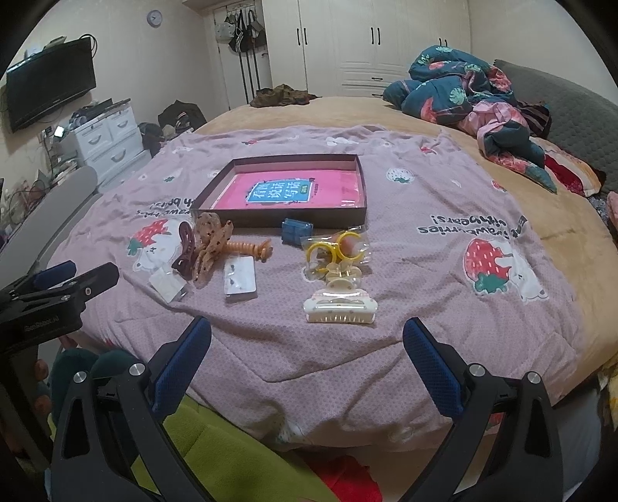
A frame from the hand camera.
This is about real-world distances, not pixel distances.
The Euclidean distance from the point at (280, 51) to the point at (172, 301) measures two hundred eighty-three centimetres.
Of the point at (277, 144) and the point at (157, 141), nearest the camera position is the point at (277, 144).
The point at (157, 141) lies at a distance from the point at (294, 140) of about one hundred forty-eight centimetres.
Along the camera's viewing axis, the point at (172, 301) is twenty-seven centimetres out.
